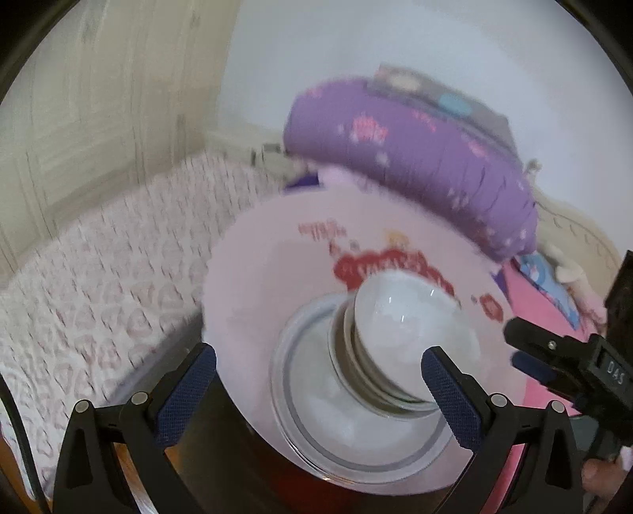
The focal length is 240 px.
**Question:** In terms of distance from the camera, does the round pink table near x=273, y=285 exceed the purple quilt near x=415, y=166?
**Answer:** No.

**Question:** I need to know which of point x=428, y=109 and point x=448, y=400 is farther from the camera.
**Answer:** point x=428, y=109

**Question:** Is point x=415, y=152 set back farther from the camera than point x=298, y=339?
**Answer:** Yes.

